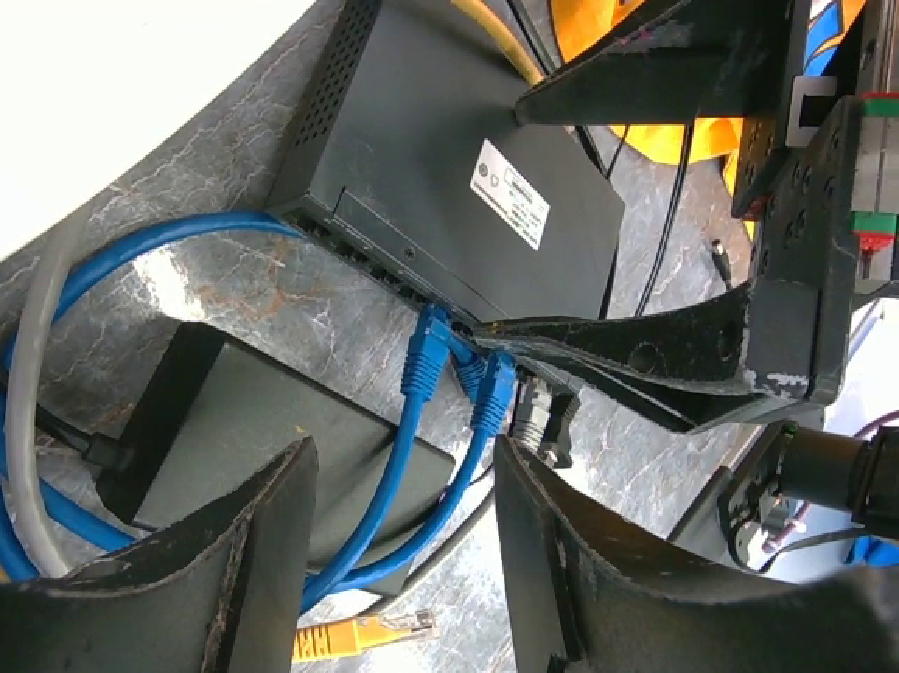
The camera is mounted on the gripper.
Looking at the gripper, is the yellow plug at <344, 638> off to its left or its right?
left
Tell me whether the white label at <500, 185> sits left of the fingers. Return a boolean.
false
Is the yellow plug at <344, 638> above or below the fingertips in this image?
below
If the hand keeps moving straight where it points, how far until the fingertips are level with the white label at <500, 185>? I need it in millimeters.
122 mm
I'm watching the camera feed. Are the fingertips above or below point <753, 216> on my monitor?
below
